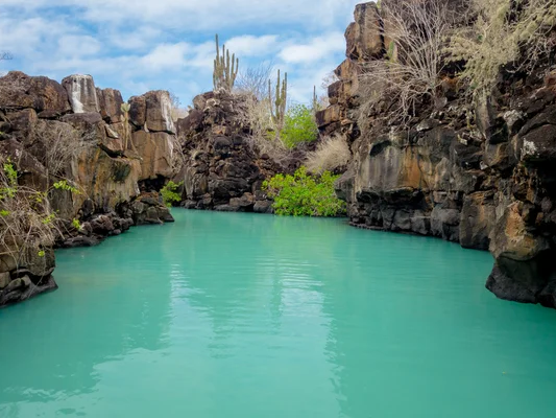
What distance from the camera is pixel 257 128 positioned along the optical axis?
3461 centimetres

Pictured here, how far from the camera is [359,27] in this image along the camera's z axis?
21735mm

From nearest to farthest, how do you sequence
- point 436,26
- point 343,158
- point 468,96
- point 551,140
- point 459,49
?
point 551,140
point 459,49
point 468,96
point 436,26
point 343,158

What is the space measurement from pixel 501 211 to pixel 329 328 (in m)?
4.65

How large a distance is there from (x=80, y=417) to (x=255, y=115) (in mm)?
32645

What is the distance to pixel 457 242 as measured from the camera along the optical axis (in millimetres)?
13697

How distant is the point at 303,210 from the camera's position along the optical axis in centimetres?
2616

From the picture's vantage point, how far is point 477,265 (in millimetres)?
9903

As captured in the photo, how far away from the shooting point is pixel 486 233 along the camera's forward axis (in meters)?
12.1

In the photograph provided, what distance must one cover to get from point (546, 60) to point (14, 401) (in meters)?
6.55

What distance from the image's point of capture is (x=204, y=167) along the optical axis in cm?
3247

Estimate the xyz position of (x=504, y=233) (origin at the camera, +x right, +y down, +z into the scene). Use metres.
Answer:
(2.82, 0.31, 6.44)

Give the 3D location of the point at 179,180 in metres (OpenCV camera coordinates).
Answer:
(-6.82, -1.99, 35.60)

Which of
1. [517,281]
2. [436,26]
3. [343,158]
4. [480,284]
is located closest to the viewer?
[517,281]

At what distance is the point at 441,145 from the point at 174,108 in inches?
1837

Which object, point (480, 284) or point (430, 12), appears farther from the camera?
point (430, 12)

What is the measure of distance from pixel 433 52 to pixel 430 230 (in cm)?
559

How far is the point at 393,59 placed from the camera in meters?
18.1

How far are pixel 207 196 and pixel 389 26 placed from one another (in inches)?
630

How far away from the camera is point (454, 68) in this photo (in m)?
14.7

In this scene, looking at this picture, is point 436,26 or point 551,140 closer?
point 551,140

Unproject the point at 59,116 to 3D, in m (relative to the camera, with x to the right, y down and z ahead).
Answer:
(-5.72, -2.42, 13.39)

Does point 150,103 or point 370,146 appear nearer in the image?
point 370,146
